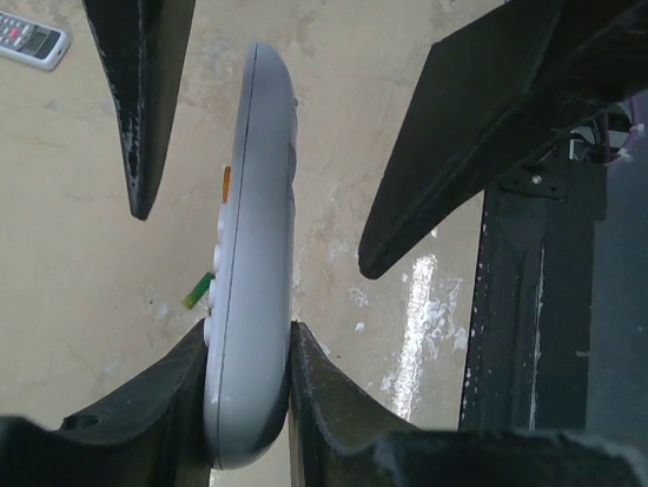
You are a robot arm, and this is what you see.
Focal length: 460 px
need width of the remote control
Answer:
approximately 2.1 cm
The remote control is how far from the camera?
Answer:
approximately 12.6 cm
